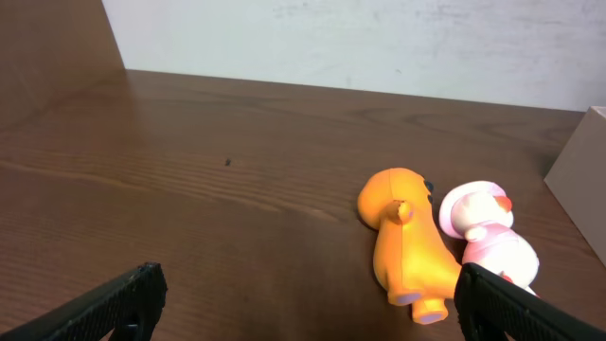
Of pixel x=282, y=303 and pixel x=190, y=98, which sits deeper in the scene? Return JSON. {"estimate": "pixel x=190, y=98"}
Give the depth of pixel x=512, y=84 relative to the camera. Give it in mm. Return JSON. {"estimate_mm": 535}
I'm checking: pixel x=529, y=198 further than 200 mm from the camera? Return JSON. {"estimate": true}
What's the depth to pixel x=543, y=176, in mm? Return JSON. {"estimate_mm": 390}
What's the depth to pixel x=94, y=87, in mm? Return JSON. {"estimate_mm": 595}
Looking at this photo, what's the depth of pixel x=207, y=146, in mm? Return JSON. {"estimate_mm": 436}
